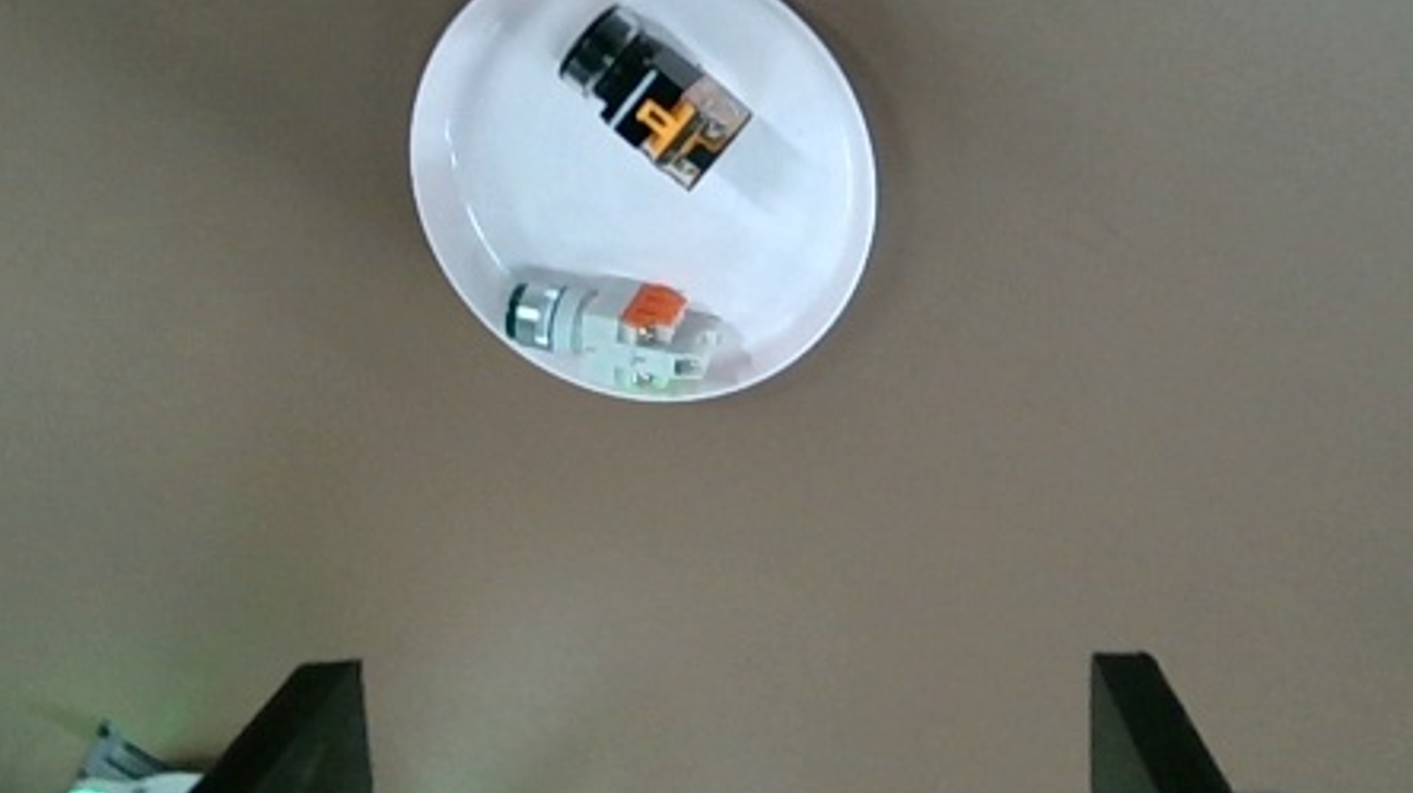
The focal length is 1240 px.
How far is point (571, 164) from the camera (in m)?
0.489
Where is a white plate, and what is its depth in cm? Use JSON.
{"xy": [529, 192], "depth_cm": 49.7}
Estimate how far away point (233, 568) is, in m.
0.595
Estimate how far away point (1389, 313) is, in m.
0.458
